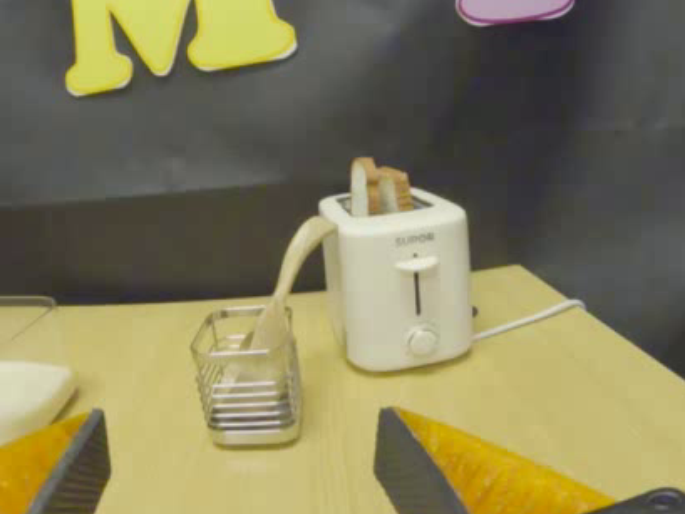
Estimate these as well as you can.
Question: Please report the distance between the lens and pixel <51, 144>. (Unit: cm)
Answer: 71.9

Question: Where along the depth axis is pixel <247, 267>, counting from the camera? (Unit: cm)
Answer: 75.6

Question: Is pixel <163, 323> set back farther from the camera than the white toaster at <404, 280>?
Answer: Yep.

